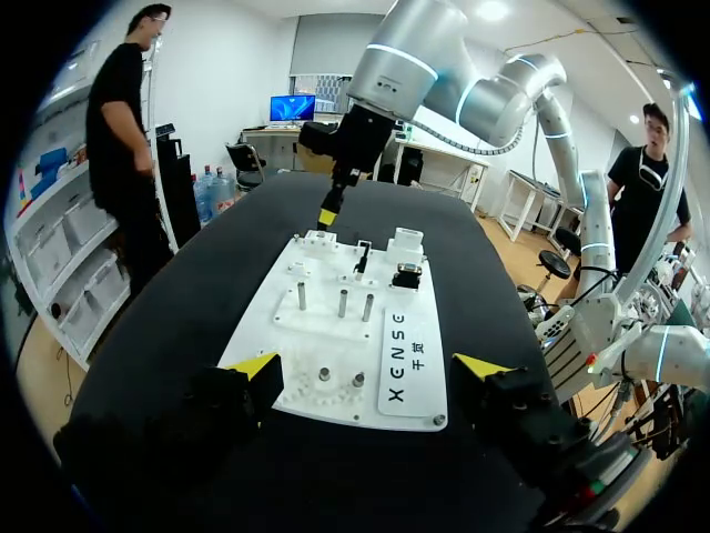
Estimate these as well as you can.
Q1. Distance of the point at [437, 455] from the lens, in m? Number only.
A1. 0.167

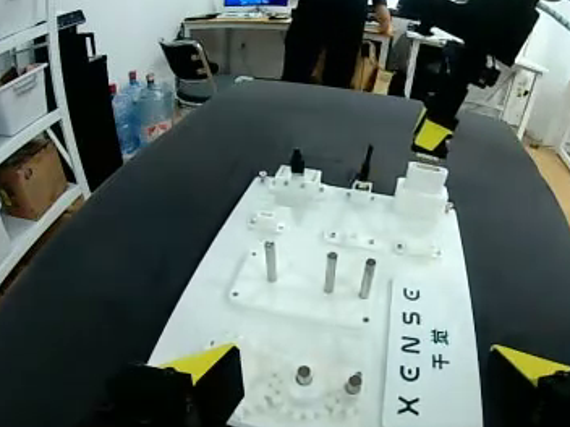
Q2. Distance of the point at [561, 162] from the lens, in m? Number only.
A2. 2.228

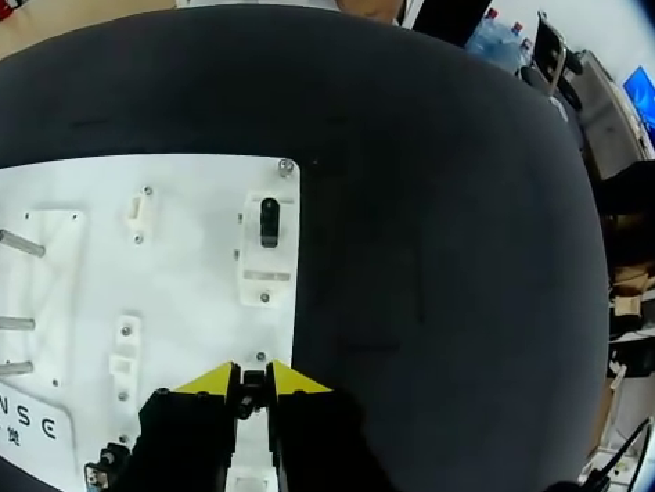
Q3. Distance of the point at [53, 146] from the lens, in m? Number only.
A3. 0.152

